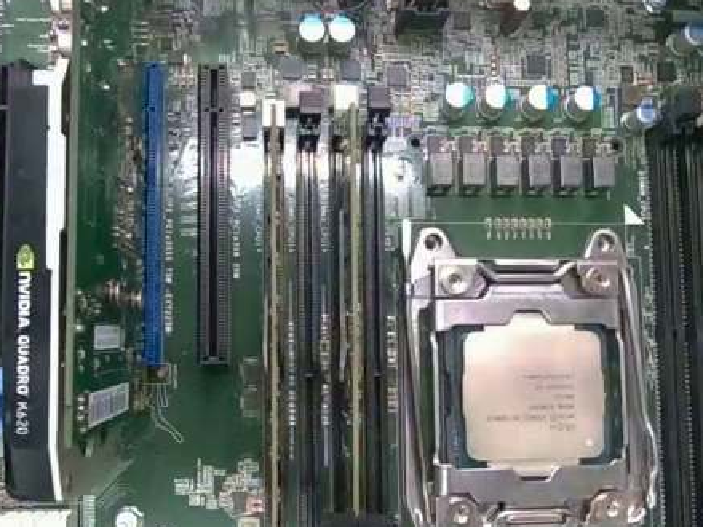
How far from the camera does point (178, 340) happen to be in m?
0.188

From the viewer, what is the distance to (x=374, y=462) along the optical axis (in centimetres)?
18.8

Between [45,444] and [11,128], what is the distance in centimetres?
6.2

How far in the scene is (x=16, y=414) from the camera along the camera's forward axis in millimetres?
116

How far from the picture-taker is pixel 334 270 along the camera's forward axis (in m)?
0.194

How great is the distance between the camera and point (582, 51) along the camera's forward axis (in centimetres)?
21.4

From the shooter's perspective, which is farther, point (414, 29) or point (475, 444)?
point (414, 29)

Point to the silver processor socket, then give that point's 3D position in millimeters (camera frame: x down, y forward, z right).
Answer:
[529, 388], at (38, 191, 53)

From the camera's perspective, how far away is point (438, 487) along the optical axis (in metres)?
0.187

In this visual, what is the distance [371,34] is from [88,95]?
0.105 meters

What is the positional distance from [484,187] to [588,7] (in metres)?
0.073

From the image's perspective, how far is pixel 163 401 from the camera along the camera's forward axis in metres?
0.185

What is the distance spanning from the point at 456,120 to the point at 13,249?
139mm

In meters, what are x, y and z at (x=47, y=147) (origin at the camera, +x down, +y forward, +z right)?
(-0.023, 0.123, -0.060)

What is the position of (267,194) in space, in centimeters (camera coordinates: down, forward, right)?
(-2.1, 19.6, -2.6)

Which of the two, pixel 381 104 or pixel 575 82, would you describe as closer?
pixel 381 104

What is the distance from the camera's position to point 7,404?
4.56 inches

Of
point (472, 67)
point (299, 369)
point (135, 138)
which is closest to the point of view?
point (135, 138)
